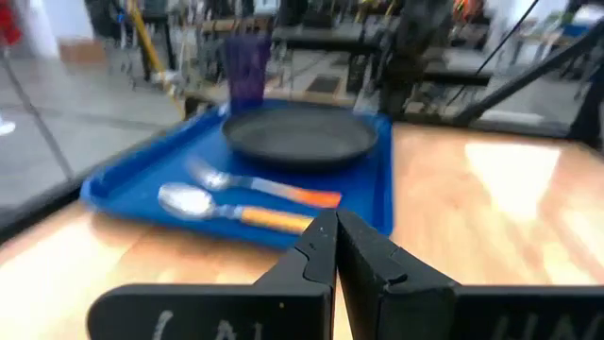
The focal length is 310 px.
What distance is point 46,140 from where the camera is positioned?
2.710 meters

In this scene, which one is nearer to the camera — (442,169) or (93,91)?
(442,169)

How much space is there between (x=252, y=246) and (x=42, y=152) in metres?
3.041

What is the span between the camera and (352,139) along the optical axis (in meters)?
0.514

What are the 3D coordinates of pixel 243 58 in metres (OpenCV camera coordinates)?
(-0.114, -0.215, 0.570)

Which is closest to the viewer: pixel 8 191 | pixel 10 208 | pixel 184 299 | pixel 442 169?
pixel 184 299

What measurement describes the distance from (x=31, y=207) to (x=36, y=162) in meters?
2.692

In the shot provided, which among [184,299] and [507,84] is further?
[507,84]

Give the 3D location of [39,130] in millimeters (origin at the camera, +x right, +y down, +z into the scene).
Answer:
(-2540, -404, 2891)

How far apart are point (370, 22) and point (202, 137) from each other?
338 millimetres

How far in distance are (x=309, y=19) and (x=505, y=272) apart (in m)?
1.022

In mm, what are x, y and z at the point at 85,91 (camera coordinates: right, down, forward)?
(-3002, -1121, 4141)

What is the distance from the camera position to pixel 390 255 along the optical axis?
0.070 metres

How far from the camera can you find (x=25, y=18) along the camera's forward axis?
4.760 metres

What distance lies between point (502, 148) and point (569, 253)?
0.299 m

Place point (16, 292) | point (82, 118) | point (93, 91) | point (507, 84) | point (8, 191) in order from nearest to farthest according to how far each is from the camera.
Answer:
point (16, 292) < point (507, 84) < point (8, 191) < point (82, 118) < point (93, 91)

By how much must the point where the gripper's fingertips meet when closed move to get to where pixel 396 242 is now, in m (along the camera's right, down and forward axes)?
(0.083, 0.051, 0.200)

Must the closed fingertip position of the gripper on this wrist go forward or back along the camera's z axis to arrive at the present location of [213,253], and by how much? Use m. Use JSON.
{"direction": "forward", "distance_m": 0.175}

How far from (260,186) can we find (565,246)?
1.121 feet

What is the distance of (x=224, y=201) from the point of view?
14.37 inches

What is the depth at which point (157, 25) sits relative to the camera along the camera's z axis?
168.82 inches

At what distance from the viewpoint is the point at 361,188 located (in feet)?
1.330

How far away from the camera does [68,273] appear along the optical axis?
0.837 feet

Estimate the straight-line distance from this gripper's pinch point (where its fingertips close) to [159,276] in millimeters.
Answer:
210

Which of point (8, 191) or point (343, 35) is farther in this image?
point (8, 191)

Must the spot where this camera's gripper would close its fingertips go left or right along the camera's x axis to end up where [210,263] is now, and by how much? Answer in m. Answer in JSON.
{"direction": "left", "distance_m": 0.094}

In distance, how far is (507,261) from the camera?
0.950 feet
